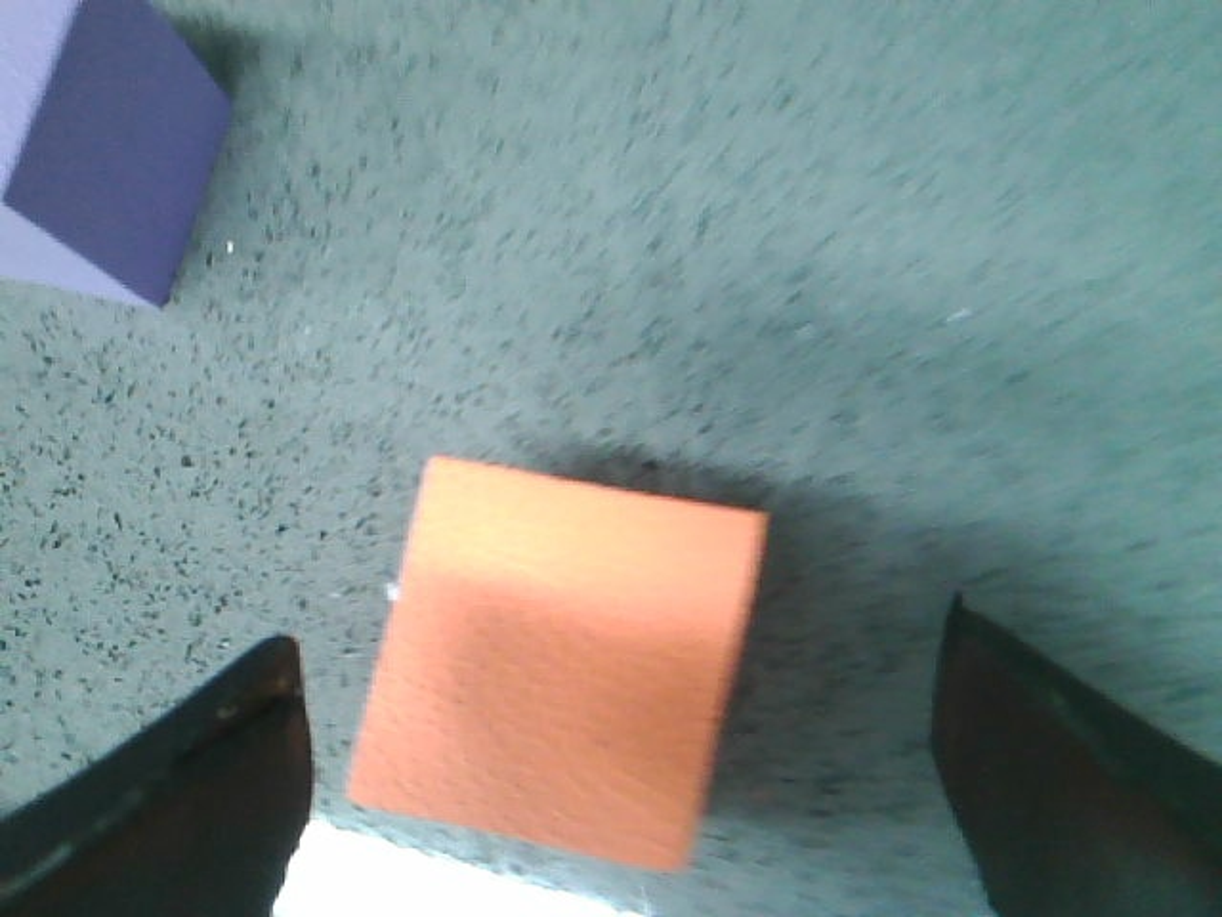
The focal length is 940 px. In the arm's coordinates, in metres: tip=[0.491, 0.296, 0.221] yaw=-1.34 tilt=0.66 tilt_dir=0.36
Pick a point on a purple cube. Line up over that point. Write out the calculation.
Purple cube: at (111, 113)
Going straight down, the gripper lands at: (651, 702)
Offset right in the image ≈ -0.113 m
Offset up in the image ≈ 0.124 m
Image right, in the arm's axes = (cos(yaw), sin(yaw)) = (cos(-1.34), sin(-1.34)) = (0.229, -0.973)
Image up, in the arm's axes = (-sin(yaw), cos(yaw)) = (0.973, 0.229)
Move = offset right × image right + offset up × image up = -0.113 × (0.229, -0.973) + 0.124 × (0.973, 0.229) = (0.095, 0.138) m
Goal = tip + move = (0.491, 0.296) + (0.095, 0.138) = (0.586, 0.434) m
Length of the move = √(0.095² + 0.138²) = 0.168 m
Lined up already (within 0.02 m)? 0.168 ≥ 0.02, so no
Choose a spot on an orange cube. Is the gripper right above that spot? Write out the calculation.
Orange cube: at (562, 650)
Going straight down, the gripper lands at: (651, 702)
Offset right in the image ≈ -0.014 m
Offset up in the image ≈ 0.009 m
Image right, in the arm's axes = (cos(yaw), sin(yaw)) = (cos(-1.34), sin(-1.34)) = (0.229, -0.973)
Image up, in the arm's axes = (-sin(yaw), cos(yaw)) = (0.973, 0.229)
Move = offset right × image right + offset up × image up = -0.014 × (0.229, -0.973) + 0.009 × (0.973, 0.229) = (0.006, 0.016) m
Goal = tip + move = (0.491, 0.296) + (0.006, 0.016) = (0.497, 0.312) m
Length of the move = √(0.006² + 0.016²) = 0.017 m
Lined up (within 0.02 m)? 0.017 < 0.02, so yes
